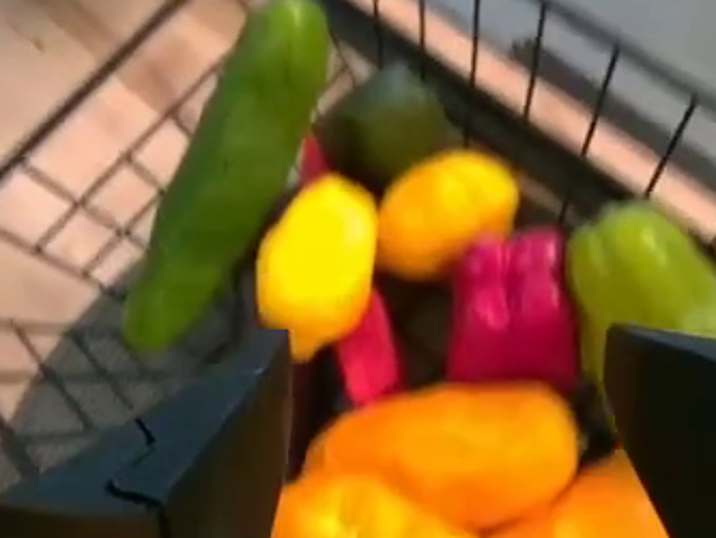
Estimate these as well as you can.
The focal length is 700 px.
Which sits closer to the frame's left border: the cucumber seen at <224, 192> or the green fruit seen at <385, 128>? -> the cucumber
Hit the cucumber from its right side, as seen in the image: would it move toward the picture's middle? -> no
